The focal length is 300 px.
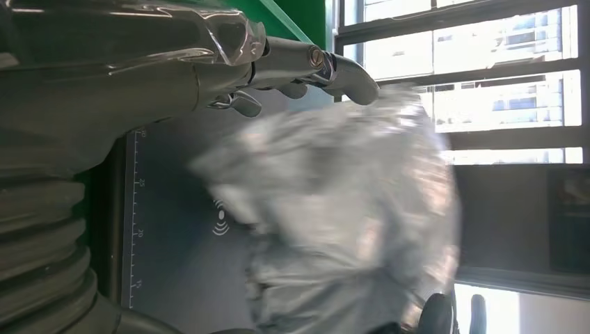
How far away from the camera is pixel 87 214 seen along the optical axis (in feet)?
0.846

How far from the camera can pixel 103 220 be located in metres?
0.256

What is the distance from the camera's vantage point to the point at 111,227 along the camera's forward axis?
0.840ft

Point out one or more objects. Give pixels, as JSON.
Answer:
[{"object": "platform", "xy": [174, 230]}, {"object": "blurred package", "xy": [335, 223]}]
